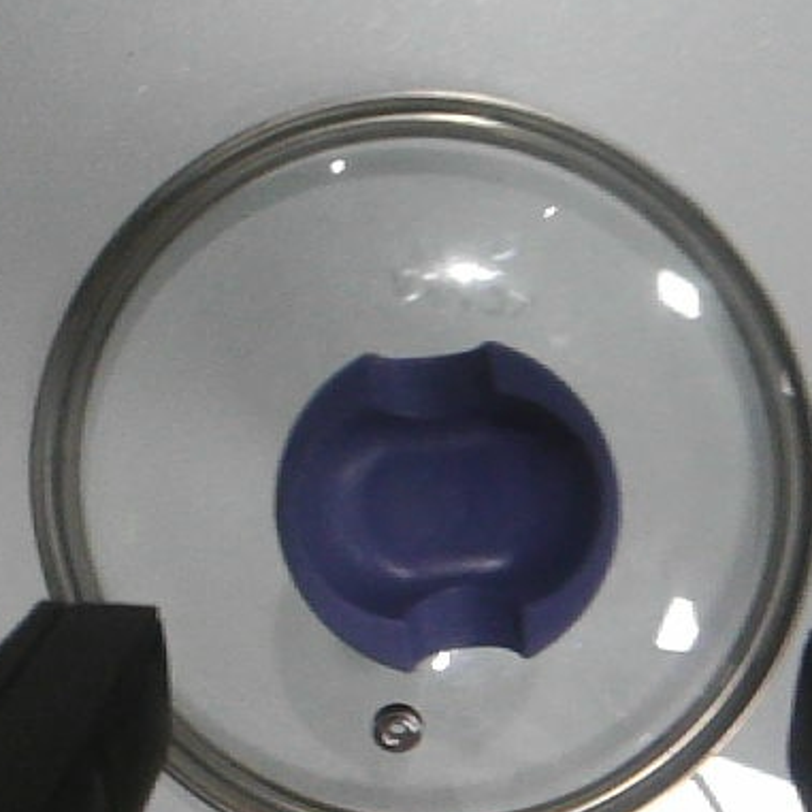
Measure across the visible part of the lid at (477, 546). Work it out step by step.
Actual size ≈ 17.7 cm
Edge pixels: (212, 149), (646, 800)
Size in the image = √((646 − 212)² + (800 − 149)²) = 782 px
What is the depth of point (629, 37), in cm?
24.2
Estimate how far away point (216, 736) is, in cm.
23.8
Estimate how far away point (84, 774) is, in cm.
8.1
